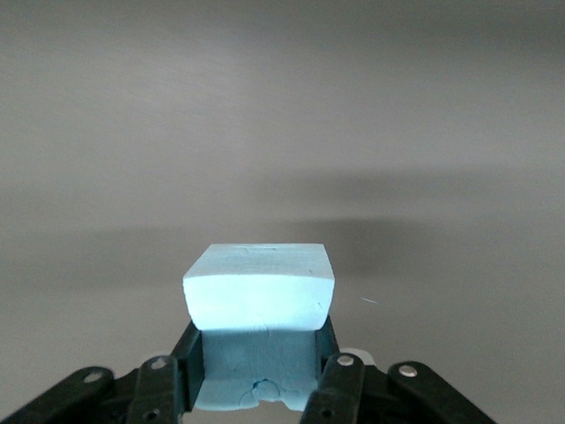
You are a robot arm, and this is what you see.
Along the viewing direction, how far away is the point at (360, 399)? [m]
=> 0.095
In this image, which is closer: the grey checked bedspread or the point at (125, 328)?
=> No grey checked bedspread visible.
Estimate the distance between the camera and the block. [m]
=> 0.137
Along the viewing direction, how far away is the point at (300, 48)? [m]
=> 0.334
